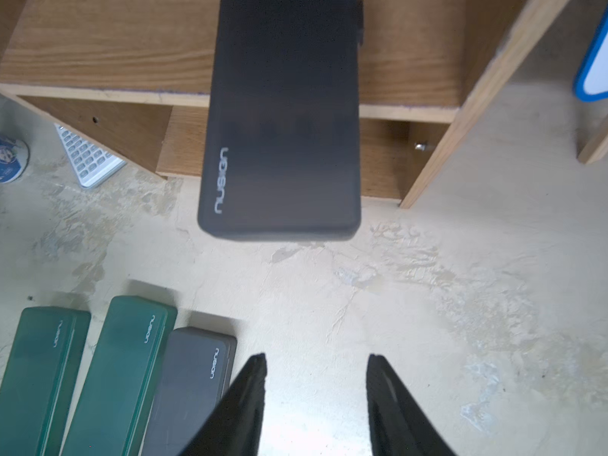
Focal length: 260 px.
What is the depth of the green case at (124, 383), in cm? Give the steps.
Real span ≈ 7.7 cm
Edges: (88, 372), (154, 393)
Span in the image = √((154 - 88)² + (393 - 372)²) = 69 px
Depth = focal length · real span / span in the image = 260 · 7.7 / 69 = 29.0 cm
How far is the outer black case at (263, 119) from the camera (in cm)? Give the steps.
Real span ≈ 6.6 cm
Edges: (208, 119), (358, 120)
Span in the image = √((358 - 208)² + (120 - 119)²) = 150 px
Depth = focal length · real span / span in the image = 260 · 6.6 / 150 = 11.4 cm
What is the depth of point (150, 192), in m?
0.35
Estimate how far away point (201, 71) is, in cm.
15.6
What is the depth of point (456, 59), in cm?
13.5
